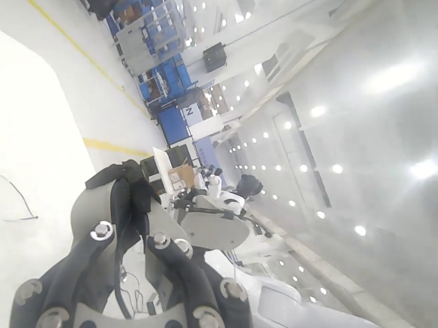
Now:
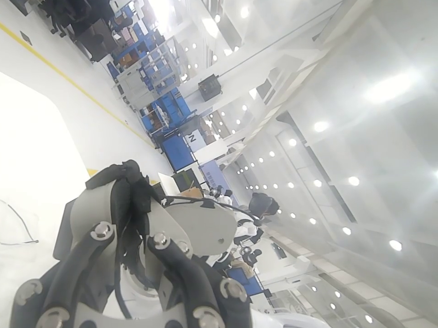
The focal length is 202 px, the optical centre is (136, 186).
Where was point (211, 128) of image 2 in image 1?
[210, 102]
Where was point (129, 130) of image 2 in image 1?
[125, 97]
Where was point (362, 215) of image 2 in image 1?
[337, 201]
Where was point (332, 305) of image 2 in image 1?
[294, 278]
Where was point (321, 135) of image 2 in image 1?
[316, 120]
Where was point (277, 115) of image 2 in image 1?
[277, 95]
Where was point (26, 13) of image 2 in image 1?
out of view
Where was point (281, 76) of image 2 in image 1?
[289, 53]
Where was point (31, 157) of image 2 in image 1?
[28, 129]
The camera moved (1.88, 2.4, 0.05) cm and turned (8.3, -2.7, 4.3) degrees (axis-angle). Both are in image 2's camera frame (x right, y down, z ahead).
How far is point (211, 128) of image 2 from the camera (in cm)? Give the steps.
Match in image 1: (210, 102)
Lens distortion: small
Without the rotation = (210, 102) rotated by (-8.3, 2.7, -4.3) degrees = (212, 128)
Parallax in x = 212 - 211 = 1 px, too small to triangulate
Depth by eye ≈ 659.6 cm
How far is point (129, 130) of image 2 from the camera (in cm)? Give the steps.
Match in image 1: (125, 97)
Lens distortion: small
Without the rotation = (125, 97) rotated by (-8.3, 2.7, -4.3) degrees = (130, 131)
Parallax in x = 130 - 129 = 1 px, too small to triangulate
Depth by eye ≈ 452.8 cm
